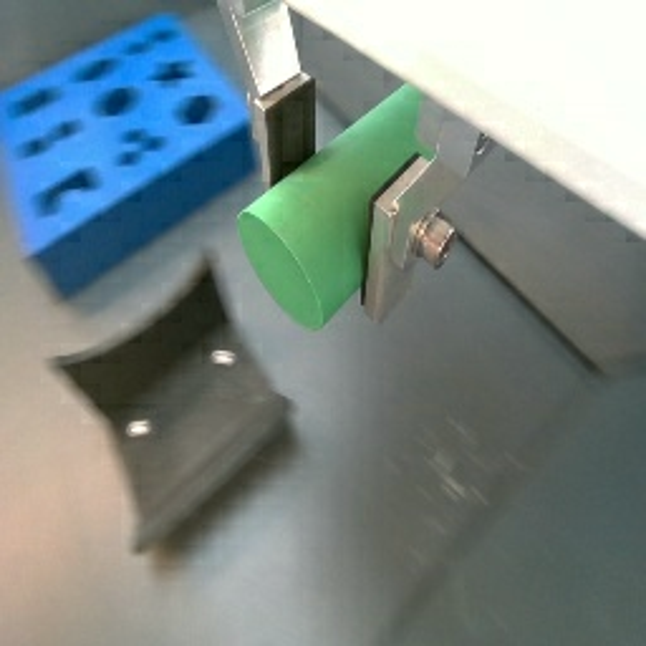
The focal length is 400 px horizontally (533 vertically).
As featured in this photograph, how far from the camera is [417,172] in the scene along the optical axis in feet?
0.35

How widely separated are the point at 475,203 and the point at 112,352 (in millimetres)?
321

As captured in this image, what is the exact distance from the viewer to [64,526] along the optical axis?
0.29 metres

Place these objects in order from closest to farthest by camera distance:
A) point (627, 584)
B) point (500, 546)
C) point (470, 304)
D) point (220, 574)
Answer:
point (627, 584) → point (500, 546) → point (220, 574) → point (470, 304)

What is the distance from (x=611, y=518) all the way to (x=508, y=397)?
97 mm

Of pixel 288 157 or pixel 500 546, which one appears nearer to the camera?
pixel 288 157

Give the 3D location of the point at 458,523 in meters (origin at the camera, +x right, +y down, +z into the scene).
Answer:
(0.098, 0.104, 0.270)

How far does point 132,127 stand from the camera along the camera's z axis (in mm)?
405

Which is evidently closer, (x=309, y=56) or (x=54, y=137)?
(x=54, y=137)

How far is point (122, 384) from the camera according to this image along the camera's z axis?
30.4 centimetres

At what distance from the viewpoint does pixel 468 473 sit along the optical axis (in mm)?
284

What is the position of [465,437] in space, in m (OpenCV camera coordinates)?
(0.113, 0.065, 0.295)

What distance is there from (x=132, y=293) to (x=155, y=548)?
0.603ft

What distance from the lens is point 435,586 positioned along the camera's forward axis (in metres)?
0.24

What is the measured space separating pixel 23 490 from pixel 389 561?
278 mm

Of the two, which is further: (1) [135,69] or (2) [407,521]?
(1) [135,69]

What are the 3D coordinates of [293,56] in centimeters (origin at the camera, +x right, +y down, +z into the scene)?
(-0.7, -6.5, 12.7)

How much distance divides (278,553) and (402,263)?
211 millimetres

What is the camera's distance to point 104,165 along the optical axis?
38.2cm

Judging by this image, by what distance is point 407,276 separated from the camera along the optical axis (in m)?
0.12

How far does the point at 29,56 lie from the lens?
51.2cm

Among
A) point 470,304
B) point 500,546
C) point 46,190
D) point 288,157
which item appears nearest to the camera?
point 288,157

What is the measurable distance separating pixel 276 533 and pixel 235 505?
0.110 feet
